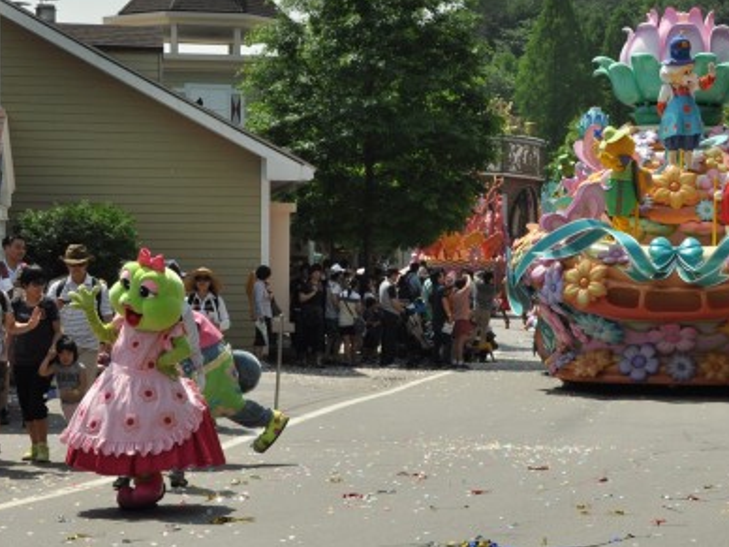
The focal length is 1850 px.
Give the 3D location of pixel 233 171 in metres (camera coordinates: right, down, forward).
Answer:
(-2.17, -1.69, 31.17)

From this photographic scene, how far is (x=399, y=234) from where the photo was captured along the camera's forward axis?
116ft

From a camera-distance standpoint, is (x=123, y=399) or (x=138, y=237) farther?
(x=138, y=237)

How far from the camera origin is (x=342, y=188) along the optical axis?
35118 millimetres

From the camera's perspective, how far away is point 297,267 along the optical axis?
3185cm

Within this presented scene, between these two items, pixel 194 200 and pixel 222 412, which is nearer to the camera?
pixel 222 412

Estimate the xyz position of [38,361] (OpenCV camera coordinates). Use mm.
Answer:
(-2624, 713, 15190)

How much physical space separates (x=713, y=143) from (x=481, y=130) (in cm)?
1165

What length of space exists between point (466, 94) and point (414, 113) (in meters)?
1.36

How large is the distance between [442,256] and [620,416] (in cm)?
4606

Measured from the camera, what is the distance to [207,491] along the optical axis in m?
12.0

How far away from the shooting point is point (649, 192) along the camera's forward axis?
22.9 meters

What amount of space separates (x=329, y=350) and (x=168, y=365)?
19459mm

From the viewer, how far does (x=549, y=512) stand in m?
11.1

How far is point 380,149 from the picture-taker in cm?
3444

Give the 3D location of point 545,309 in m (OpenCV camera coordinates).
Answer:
(2.24, 0.44, 22.81)

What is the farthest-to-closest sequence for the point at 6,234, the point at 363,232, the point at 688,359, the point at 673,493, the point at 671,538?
the point at 363,232 → the point at 6,234 → the point at 688,359 → the point at 673,493 → the point at 671,538

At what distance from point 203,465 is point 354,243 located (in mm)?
24573

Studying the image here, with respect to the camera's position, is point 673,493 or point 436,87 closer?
point 673,493

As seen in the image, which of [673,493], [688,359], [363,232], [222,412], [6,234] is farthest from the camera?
[363,232]

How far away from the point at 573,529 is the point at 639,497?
1622 millimetres

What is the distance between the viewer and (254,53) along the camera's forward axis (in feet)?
124

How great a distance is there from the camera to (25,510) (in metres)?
11.8
